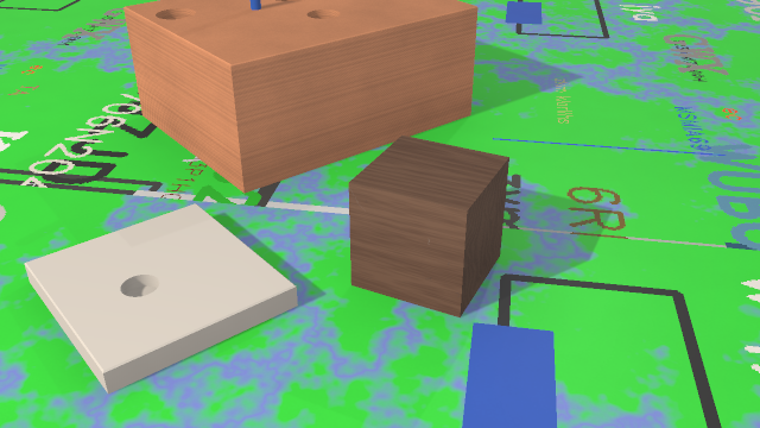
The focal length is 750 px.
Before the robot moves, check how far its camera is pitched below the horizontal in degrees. 31
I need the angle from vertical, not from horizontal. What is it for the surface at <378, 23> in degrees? 89
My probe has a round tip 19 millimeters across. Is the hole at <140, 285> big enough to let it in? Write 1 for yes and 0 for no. 0
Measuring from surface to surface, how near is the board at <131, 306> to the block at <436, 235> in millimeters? 21
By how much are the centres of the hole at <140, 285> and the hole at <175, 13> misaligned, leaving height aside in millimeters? 150
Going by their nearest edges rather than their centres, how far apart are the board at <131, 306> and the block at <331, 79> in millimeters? 27
